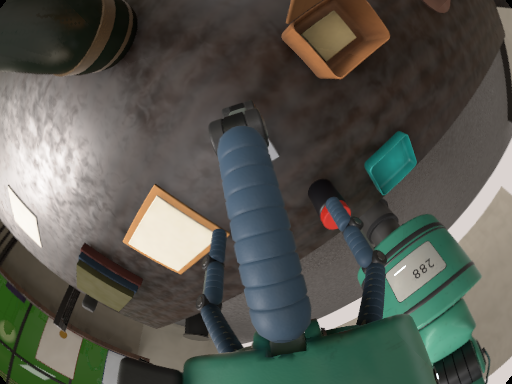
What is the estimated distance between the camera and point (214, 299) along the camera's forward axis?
5.15 inches

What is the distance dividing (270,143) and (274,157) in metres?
0.024

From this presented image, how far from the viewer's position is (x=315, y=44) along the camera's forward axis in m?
0.196

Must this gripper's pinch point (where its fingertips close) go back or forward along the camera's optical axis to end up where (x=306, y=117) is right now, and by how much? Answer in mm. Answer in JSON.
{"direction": "forward", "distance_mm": 93}

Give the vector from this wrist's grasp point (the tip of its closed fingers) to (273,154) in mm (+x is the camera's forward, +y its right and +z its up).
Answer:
(107, 16, 56)

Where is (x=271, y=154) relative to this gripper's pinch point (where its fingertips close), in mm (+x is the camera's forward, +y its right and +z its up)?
(107, 13, 56)

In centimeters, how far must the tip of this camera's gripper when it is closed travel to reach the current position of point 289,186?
16.6

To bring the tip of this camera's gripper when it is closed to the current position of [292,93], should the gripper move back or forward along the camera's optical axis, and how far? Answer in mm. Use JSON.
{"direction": "forward", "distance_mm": 72}

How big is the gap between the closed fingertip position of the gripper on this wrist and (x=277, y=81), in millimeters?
169

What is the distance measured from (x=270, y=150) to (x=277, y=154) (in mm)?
13

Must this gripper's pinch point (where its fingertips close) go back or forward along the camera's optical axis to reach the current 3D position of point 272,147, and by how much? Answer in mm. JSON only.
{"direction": "forward", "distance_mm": 101}

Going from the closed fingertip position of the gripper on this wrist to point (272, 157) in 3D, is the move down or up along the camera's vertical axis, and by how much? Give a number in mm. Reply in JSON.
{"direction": "up", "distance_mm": 52}

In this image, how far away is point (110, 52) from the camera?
0.146 m

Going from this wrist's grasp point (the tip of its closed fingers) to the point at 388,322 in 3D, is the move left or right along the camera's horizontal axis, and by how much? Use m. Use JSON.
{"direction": "right", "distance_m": 0.025}

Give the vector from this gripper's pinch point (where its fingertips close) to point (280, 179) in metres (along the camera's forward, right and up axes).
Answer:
(0.149, 0.032, 0.021)

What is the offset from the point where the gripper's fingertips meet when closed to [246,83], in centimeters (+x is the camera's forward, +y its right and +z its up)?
(6.1, -2.4, 15.1)

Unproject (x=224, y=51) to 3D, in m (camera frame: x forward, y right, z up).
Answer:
(0.208, -0.043, 0.193)

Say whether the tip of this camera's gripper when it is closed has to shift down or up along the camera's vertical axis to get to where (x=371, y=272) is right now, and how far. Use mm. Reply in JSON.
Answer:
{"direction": "down", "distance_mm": 58}

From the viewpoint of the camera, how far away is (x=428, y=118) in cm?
26.5
